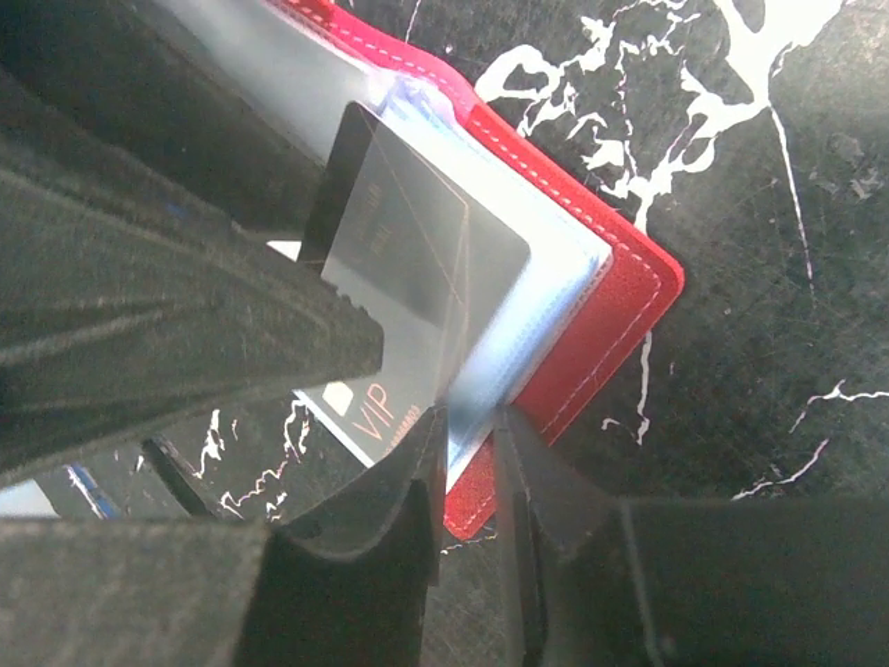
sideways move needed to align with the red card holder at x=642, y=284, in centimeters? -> right 3.6 centimeters
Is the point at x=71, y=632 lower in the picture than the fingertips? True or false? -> true
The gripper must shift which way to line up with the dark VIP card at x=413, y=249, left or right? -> left
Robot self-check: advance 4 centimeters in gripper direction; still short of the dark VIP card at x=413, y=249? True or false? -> false
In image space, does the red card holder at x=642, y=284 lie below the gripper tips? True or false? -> false
